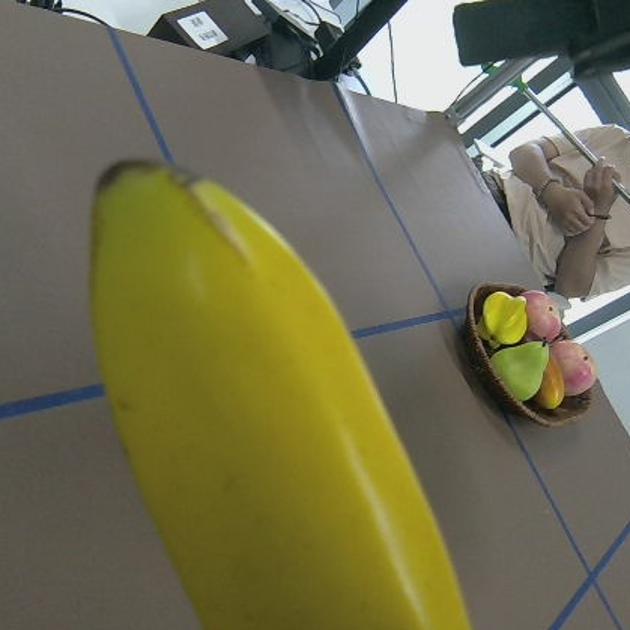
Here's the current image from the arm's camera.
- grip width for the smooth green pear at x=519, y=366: 6.4 centimeters
